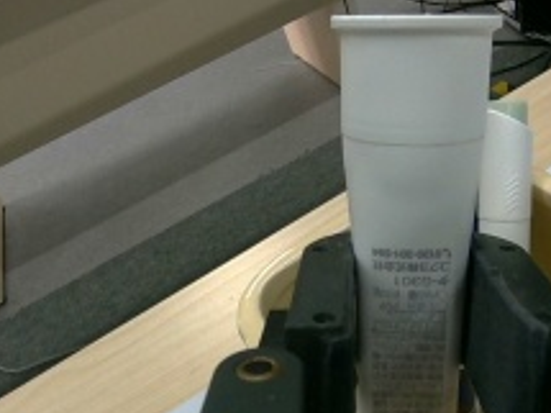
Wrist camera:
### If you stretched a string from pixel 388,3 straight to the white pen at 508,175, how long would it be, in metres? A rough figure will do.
approx. 2.1 meters

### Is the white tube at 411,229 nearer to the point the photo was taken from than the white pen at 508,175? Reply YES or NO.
YES

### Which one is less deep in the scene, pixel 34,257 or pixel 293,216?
pixel 293,216

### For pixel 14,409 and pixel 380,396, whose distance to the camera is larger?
pixel 14,409

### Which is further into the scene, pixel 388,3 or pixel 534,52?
pixel 388,3

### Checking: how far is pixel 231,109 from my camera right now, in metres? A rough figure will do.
approx. 2.1 meters

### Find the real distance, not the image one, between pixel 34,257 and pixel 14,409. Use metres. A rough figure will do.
approx. 1.6 meters

